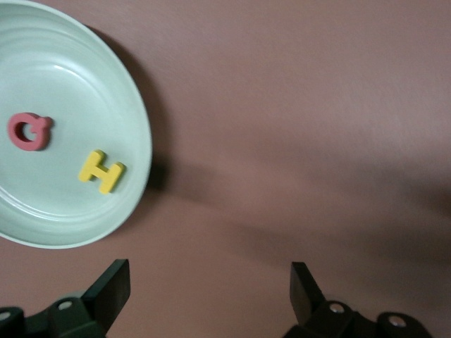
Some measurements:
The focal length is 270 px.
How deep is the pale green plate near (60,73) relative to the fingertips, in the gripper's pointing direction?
~74 mm

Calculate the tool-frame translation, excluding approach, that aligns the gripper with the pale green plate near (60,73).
left 130 mm, then up 139 mm

